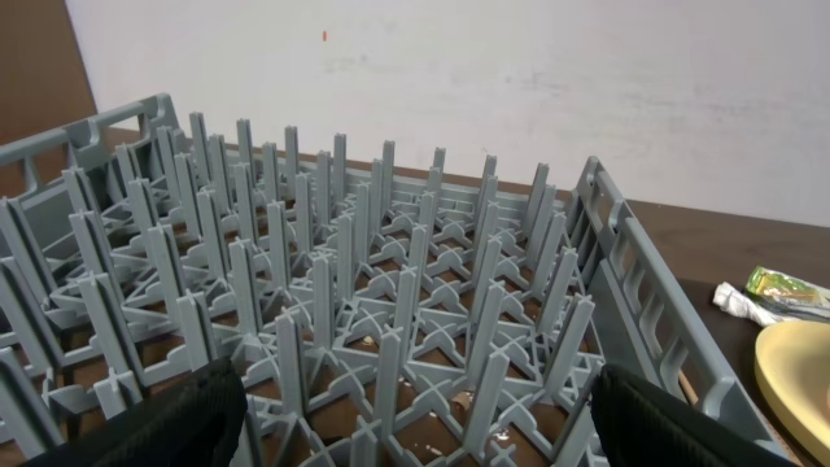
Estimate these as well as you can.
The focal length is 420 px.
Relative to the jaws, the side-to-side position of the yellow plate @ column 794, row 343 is 12.5in to the right.
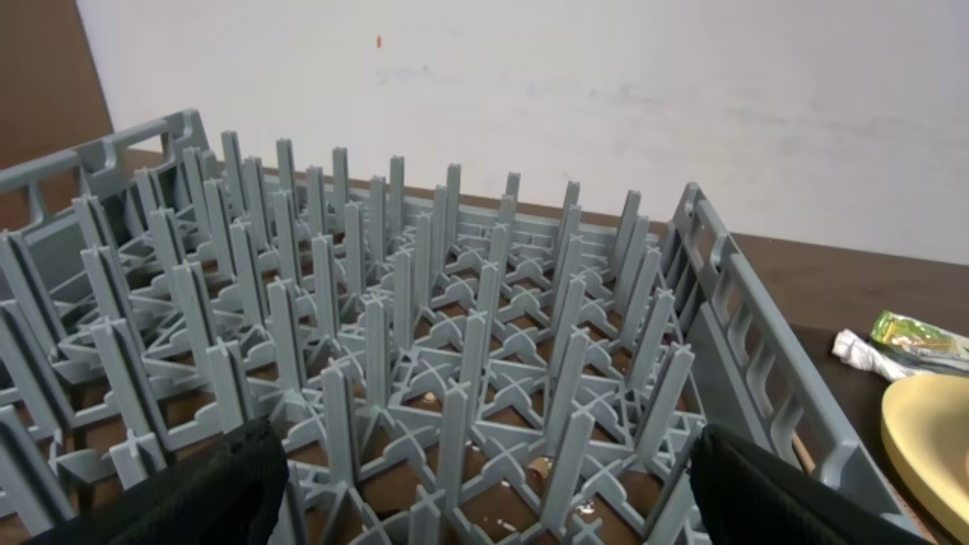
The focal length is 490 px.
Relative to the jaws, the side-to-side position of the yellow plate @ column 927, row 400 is 12.5in to the right.
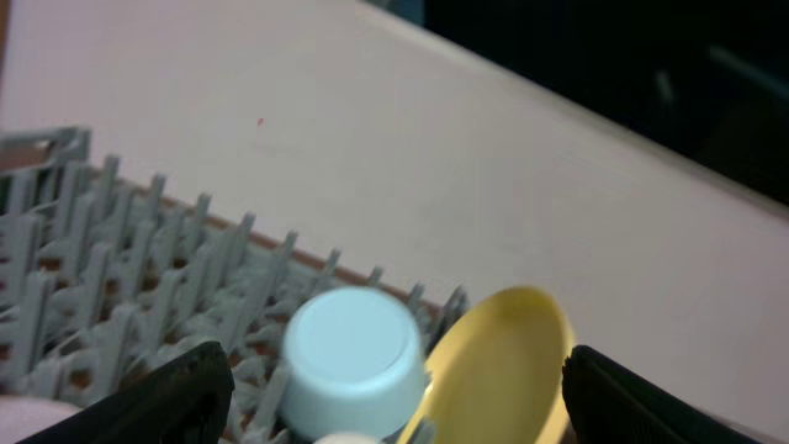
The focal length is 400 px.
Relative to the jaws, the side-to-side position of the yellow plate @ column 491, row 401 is 2.9in to the right.
